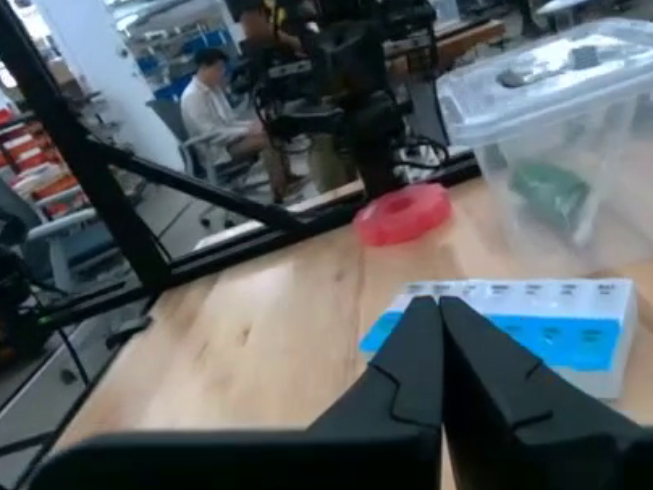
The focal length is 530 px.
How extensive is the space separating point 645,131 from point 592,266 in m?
0.120

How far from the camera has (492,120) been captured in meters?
0.356

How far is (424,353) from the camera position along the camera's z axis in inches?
3.03

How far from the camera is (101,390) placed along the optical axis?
0.607 metres

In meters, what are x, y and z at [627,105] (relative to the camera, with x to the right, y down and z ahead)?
(0.214, -0.099, 0.347)

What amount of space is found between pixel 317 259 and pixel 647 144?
1.385 feet

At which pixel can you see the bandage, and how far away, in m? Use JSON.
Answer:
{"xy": [551, 193], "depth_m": 0.396}

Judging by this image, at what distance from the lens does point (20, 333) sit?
873 millimetres

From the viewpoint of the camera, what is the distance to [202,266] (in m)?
0.804

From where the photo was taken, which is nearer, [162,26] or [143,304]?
[143,304]

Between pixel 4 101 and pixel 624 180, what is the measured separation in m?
5.460

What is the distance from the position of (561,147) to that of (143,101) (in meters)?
4.784

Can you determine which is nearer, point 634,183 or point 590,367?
point 590,367

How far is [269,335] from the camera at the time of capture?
0.558 m

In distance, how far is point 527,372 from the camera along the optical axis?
0.227 feet

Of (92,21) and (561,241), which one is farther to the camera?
(92,21)

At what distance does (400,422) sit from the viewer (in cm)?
5.9

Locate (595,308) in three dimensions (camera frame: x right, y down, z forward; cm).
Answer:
(17.7, 4.2, 32.7)
